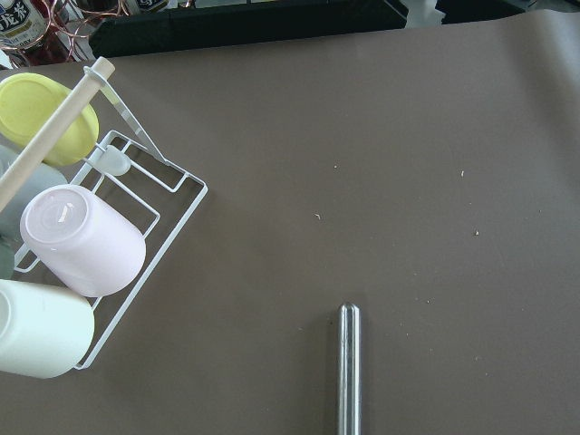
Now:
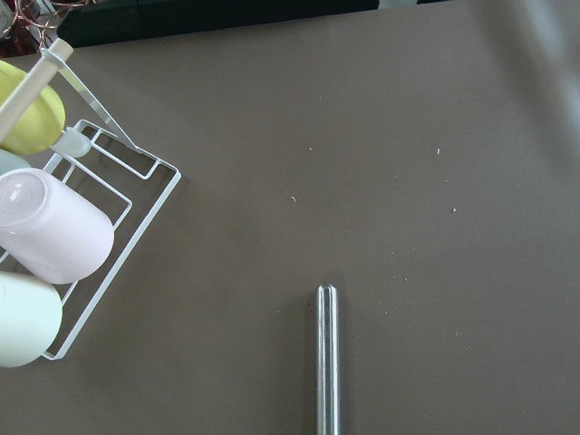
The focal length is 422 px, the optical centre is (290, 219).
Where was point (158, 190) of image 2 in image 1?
[185, 203]
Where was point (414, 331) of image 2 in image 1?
[435, 352]
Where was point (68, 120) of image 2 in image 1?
[100, 132]
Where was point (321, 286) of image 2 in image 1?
[344, 306]
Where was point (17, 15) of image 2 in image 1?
[50, 23]
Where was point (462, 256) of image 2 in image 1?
[484, 278]
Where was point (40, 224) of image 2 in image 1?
[81, 241]
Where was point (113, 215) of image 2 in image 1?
[141, 227]
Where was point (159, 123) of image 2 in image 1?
[187, 136]
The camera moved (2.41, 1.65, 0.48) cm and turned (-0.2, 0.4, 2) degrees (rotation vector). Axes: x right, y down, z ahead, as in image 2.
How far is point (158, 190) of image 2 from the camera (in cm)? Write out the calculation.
In image 1: (185, 203)
Lens distortion: small
Corrected for the turn = (185, 203) rotated by (0.2, -0.4, -2) degrees = (181, 205)
Parallax in x = 181 - 158 = 23 px
Pixels from centre = 181 - 290 = -109 px
Depth = (focal length × move right - pixels from centre × move ahead) / parallax = (422 × 2.41 - (-109) × 0.48) / 23 = (1017.02 - (-52.32)) / 23 = 1069.34 / 23 = 46.5 cm
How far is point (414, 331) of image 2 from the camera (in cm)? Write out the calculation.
In image 1: (435, 352)
Lens distortion: small
Corrected for the turn = (435, 352) rotated by (0.2, -0.4, -2) degrees = (436, 345)
Parallax in x = 436 - 414 = 22 px
Pixels from centre = 436 - 290 = 146 px
Depth = (focal length × move right - pixels from centre × move ahead) / parallax = (422 × 2.41 - 146 × 0.48) / 22 = (1017.02 - 70.08) / 22 = 946.94 / 22 = 43.0 cm
